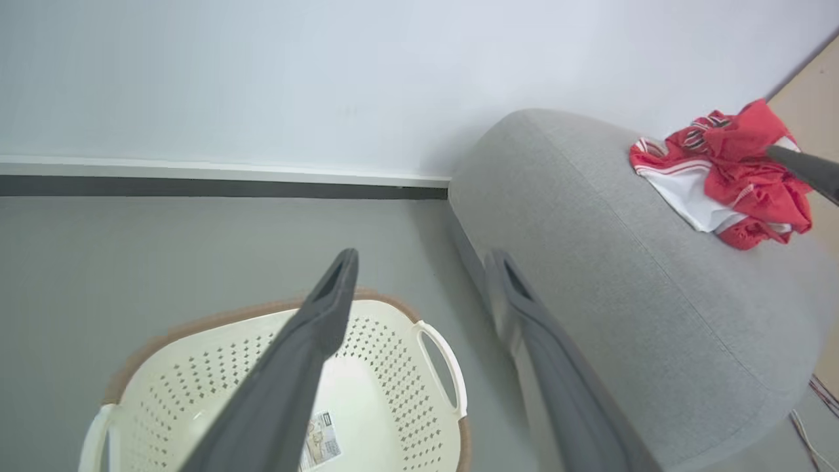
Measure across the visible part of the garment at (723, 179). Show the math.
True size ~ 18.8 cm
Endpoints: (700, 117), (749, 248)
Apparent size = sqrt((749 - 700)**2 + (248 - 117)**2) = 140 px
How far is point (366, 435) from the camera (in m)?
0.40
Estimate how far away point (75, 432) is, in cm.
29.4
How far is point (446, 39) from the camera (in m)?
0.49
